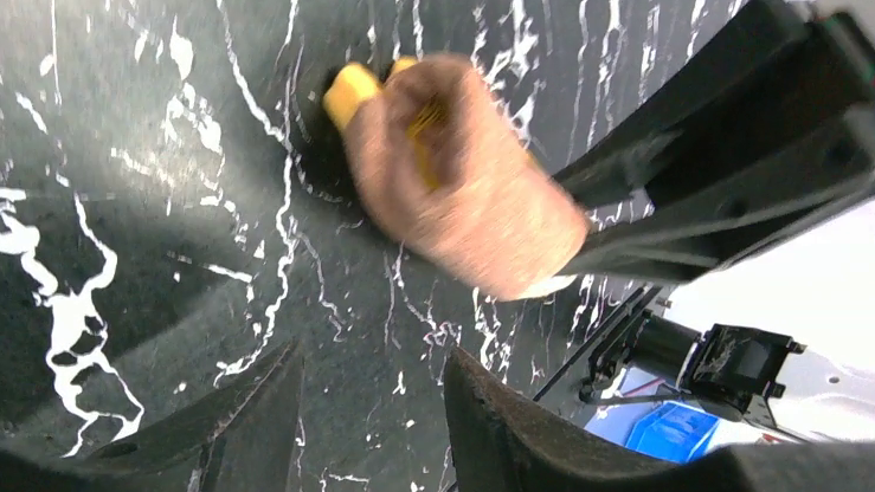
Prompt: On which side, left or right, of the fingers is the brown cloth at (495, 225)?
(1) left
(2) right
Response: (2)

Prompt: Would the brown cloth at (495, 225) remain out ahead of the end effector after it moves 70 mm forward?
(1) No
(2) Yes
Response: (1)

